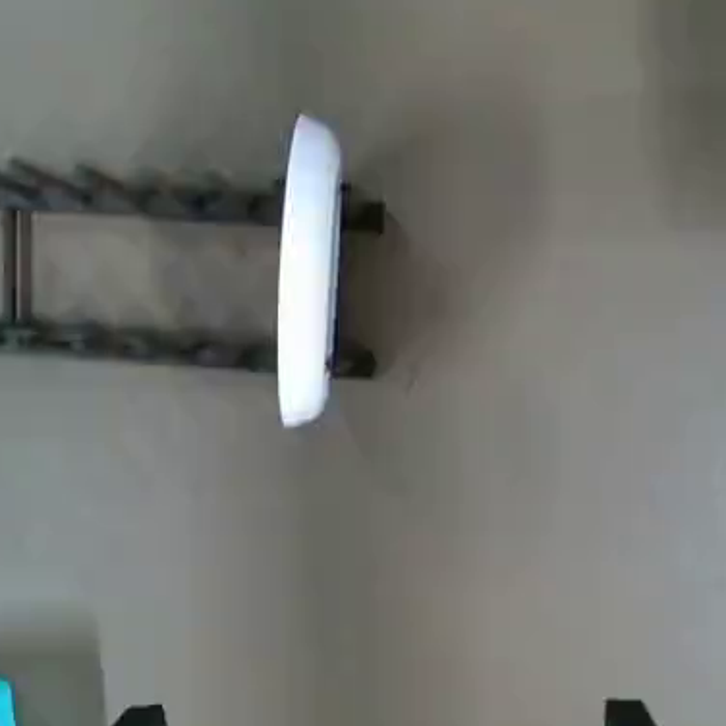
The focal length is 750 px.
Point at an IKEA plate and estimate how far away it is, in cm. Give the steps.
Location: (311, 269)
Edge pixels: (302, 424), (315, 119)
Span in pixels = sqrt((315 - 302)**2 + (424 - 119)**2) = 305 px
Actual span ~ 16.3 cm
Depth = focal length * actual span / span in pixels = 750 * 16.3 / 305 = 40.1 cm
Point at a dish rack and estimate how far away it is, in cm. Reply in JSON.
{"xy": [107, 344], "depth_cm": 54.5}
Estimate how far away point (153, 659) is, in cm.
58.6
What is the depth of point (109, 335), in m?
0.551
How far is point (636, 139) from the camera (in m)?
0.541
